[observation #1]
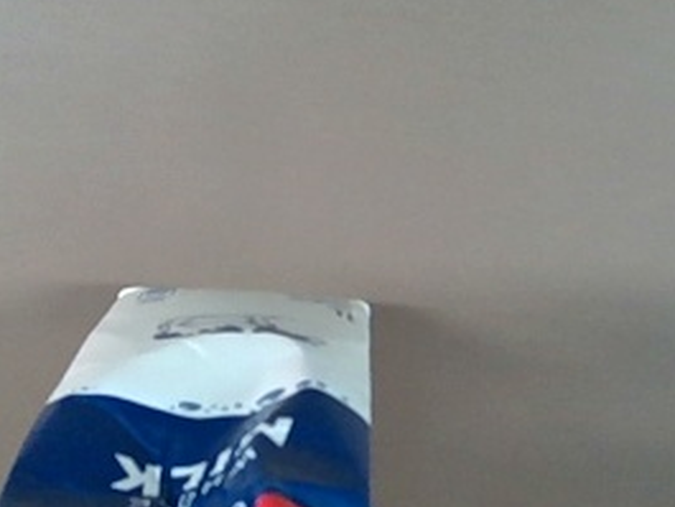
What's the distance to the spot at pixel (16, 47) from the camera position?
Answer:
about 319 millimeters
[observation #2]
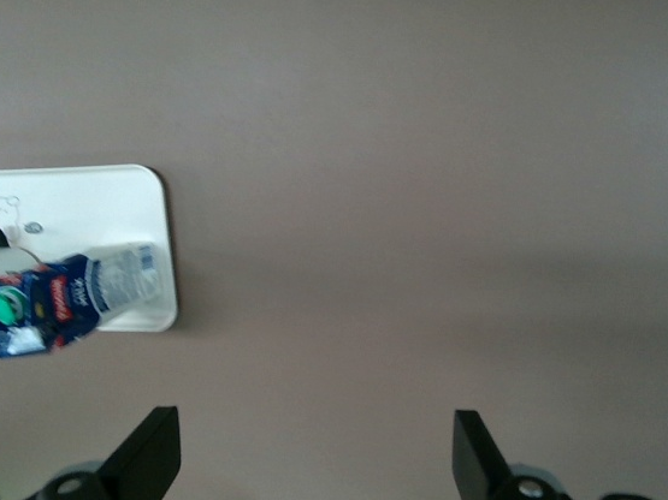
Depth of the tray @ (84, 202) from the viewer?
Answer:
about 621 millimeters
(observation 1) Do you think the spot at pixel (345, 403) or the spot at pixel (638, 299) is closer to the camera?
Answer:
the spot at pixel (345, 403)
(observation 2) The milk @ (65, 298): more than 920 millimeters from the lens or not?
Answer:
no
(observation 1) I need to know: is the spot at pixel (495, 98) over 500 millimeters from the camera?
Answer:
no
